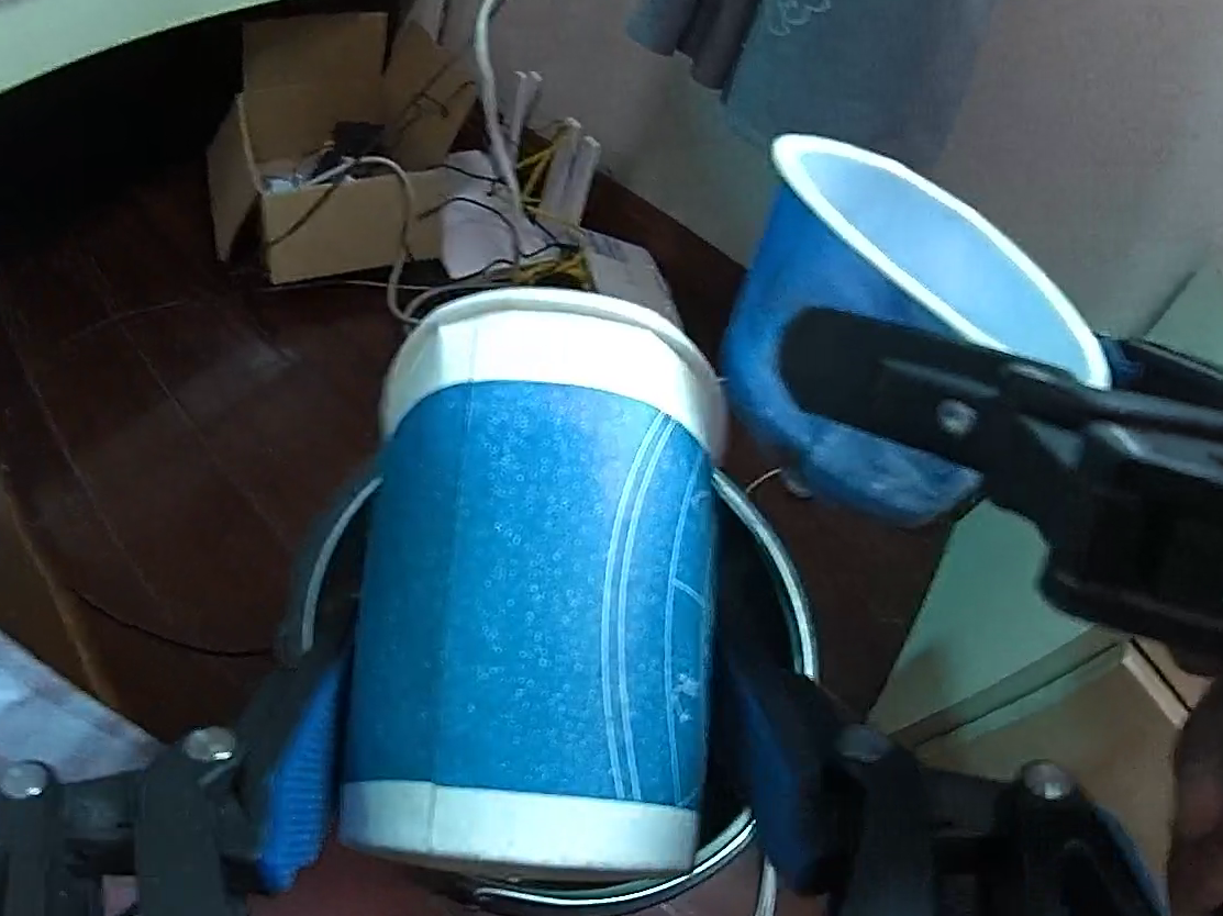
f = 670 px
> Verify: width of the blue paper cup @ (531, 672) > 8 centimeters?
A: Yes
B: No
B
